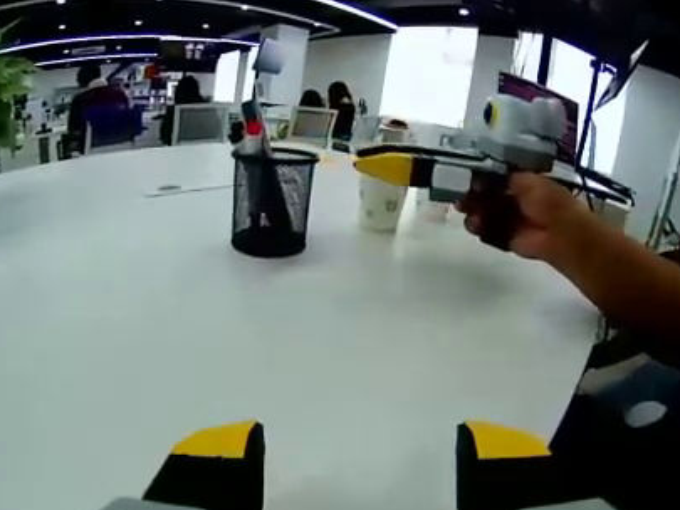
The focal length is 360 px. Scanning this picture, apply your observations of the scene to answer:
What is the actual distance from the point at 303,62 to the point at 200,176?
651.3 cm

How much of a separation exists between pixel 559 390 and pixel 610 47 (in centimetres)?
114.1

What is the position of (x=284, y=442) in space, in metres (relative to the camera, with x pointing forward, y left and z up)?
(0.157, 0.028, -0.092)

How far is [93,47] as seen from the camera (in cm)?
436.0

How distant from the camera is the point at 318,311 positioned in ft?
0.895

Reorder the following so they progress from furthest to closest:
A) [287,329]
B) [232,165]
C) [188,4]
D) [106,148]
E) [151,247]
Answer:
[188,4] → [106,148] → [232,165] → [151,247] → [287,329]

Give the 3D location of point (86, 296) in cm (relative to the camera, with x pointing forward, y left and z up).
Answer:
(24.0, 21.2, -3.1)

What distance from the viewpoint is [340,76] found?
5935 millimetres

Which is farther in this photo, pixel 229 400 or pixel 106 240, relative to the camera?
pixel 106 240

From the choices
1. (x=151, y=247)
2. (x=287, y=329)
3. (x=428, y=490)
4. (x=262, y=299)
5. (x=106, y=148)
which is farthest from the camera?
(x=106, y=148)

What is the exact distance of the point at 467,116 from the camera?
4.587 metres

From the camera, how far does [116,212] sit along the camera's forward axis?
0.428m

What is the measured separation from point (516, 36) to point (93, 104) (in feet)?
16.445

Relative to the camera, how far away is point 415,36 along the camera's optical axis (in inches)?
192.67

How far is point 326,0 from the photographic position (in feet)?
13.682

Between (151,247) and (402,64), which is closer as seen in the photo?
(151,247)

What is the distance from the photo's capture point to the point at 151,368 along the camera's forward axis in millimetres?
187

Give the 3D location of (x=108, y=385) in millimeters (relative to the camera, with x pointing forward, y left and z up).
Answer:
(165, 136, -73)

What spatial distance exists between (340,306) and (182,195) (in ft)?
1.226

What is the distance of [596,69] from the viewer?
1226 millimetres

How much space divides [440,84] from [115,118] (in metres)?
4.448

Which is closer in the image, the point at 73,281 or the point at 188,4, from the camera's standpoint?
the point at 73,281

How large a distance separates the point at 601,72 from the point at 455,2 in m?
3.461
